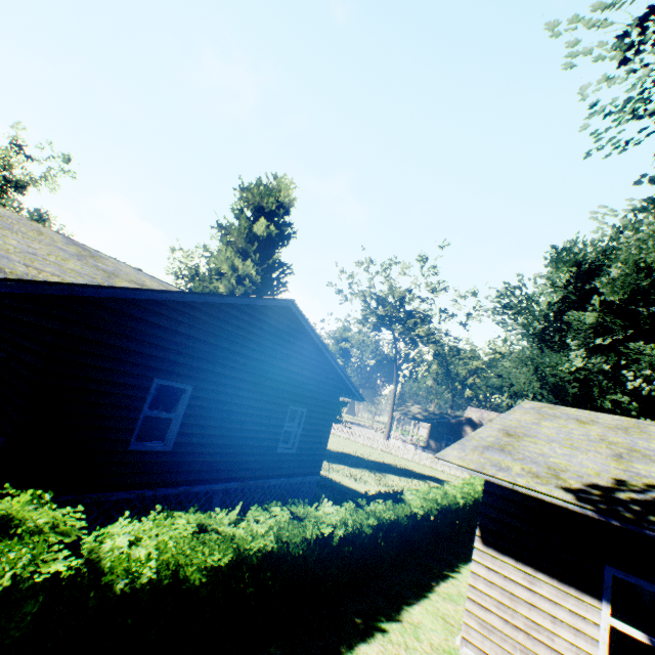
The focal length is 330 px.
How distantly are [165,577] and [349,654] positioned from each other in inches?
152

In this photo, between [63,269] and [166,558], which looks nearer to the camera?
[166,558]

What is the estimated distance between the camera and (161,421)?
1605cm

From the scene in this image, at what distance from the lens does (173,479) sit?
806 centimetres

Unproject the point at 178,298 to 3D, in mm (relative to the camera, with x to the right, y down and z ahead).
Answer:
(-3266, -640, 7184)

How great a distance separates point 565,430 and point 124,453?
10696 millimetres

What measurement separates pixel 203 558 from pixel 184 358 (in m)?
4.61

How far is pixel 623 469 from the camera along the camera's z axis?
20.8ft

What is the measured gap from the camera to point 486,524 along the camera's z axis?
692 cm

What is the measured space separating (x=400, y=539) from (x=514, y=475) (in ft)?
16.5

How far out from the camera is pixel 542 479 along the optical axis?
5863mm

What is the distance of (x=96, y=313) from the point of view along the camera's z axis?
21.0 ft

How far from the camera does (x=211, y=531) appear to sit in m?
5.37

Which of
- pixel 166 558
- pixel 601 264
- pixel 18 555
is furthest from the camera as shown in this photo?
pixel 601 264

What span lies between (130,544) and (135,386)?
3618 mm

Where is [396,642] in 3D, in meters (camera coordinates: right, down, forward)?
(1.35, 6.14, 6.39)

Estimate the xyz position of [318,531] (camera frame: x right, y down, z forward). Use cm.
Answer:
(-17, 405, 649)

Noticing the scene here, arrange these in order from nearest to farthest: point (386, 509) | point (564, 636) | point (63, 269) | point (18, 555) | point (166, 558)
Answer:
point (18, 555)
point (166, 558)
point (564, 636)
point (63, 269)
point (386, 509)

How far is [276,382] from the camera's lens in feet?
35.3

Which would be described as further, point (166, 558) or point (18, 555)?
point (166, 558)

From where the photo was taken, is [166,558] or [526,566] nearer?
[166,558]

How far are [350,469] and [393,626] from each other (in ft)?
52.1

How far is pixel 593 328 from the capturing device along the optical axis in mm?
16766
